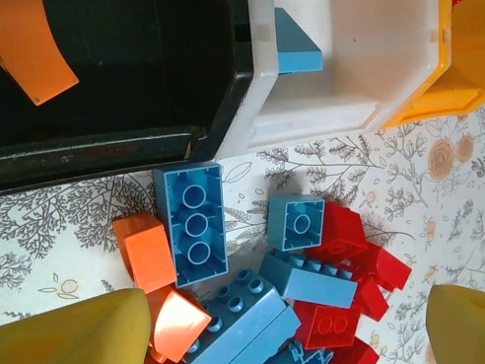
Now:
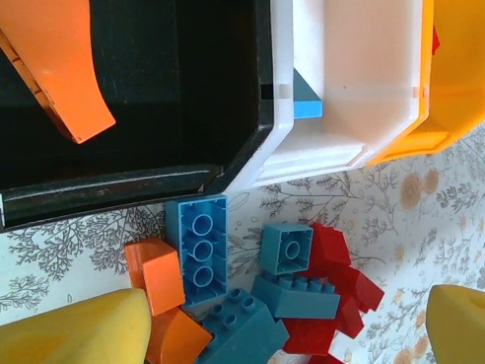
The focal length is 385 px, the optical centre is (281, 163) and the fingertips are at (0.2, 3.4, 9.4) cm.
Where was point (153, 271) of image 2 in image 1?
[137, 246]
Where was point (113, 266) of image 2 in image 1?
[102, 243]
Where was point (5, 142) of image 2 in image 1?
out of view
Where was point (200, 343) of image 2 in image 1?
[199, 326]
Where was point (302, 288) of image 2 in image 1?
[314, 269]
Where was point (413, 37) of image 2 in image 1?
out of view
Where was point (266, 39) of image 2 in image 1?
out of view
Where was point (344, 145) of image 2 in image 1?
[355, 104]
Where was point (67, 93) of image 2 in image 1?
[17, 48]
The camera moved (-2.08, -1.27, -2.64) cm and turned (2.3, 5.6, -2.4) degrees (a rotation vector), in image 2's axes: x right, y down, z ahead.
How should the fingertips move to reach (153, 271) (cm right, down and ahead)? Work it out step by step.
Match in image 1: (137, 246)
Lens distortion: small
Without the rotation = (137, 246) rotated by (-2.3, -5.6, 2.4) degrees = (87, 259)
Parallax in x = 87 − 153 = -66 px
Pixels from centre = 87 − 281 = -194 px
Depth = (focal length × move right − pixels from centre × move ahead) ÷ parallax = (385 × (-2.08) − (-194) × (-2.64)) ÷ (-66) = (-800.8 − 512.16) ÷ (-66) = -1312.96 ÷ (-66) = 19.9 cm
Right of the camera = (x − centre x) × depth ÷ focal length = (153 − 281) × 19.9 ÷ 385 = -6.6 cm
Down from the camera = (y − centre y) × depth ÷ focal length = (271 − 163) × 19.9 ÷ 385 = 5.6 cm
Offset = (right, down, depth) − fingertips = (-6.6, 5.6, 19.9) − (0.2, 3.4, 9.4) = (-6.8, 2.2, 10.5) cm
Between the fingers? no
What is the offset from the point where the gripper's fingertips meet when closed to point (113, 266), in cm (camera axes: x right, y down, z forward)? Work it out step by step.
Match in image 1: (102, 243)
Lens distortion: small
Without the rotation = (102, 243) rotated by (-2.3, -5.6, 2.4) degrees = (48, 255)
Parallax in x = 48 − 113 = -65 px
Pixels from centre = 48 − 281 = -233 px
Depth = (focal length × move right − pixels from centre × move ahead) ÷ parallax = (385 × (-2.08) − (-233) × (-2.64)) ÷ (-65) = (-800.8 − 615.12) ÷ (-65) = -1415.92 ÷ (-65) = 21.8 cm
Right of the camera = (x − centre x) × depth ÷ focal length = (113 − 281) × 21.8 ÷ 385 = -9.5 cm
Down from the camera = (y − centre y) × depth ÷ focal length = (266 − 163) × 21.8 ÷ 385 = 5.8 cm
Offset = (right, down, depth) − fingertips = (-9.5, 5.8, 21.8) − (0.2, 3.4, 9.4) = (-9.7, 2.4, 12.4) cm
Between the fingers? no
